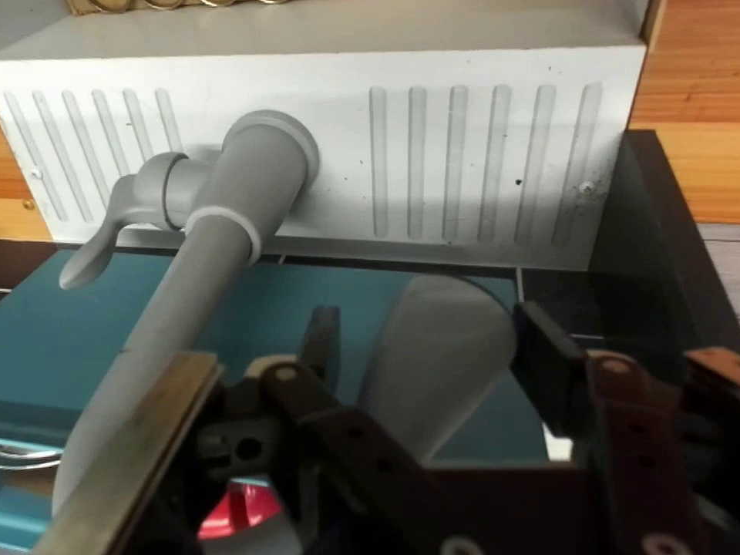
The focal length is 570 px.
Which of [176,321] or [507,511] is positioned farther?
[176,321]

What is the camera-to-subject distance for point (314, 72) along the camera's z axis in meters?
0.269

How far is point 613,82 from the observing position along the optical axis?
253mm

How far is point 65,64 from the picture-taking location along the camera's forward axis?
28.4 centimetres

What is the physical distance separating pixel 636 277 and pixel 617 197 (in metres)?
0.049

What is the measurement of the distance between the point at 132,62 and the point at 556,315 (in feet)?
0.811

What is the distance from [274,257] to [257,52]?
0.116 meters

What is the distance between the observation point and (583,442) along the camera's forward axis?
10.5 centimetres

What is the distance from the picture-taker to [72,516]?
0.259ft

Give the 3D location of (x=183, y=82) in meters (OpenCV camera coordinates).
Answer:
(-0.095, -0.099, 0.282)

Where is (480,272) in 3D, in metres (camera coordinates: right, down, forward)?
(0.060, -0.003, 0.316)

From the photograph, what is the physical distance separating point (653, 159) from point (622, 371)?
0.152m

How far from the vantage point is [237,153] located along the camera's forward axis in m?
0.263

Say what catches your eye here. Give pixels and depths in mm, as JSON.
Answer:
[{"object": "side lever", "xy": [122, 208], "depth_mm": 254}]

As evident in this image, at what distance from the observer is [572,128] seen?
26.9cm

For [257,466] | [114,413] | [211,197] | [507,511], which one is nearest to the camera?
[507,511]

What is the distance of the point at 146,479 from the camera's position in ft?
0.282

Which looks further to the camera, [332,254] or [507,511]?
[332,254]
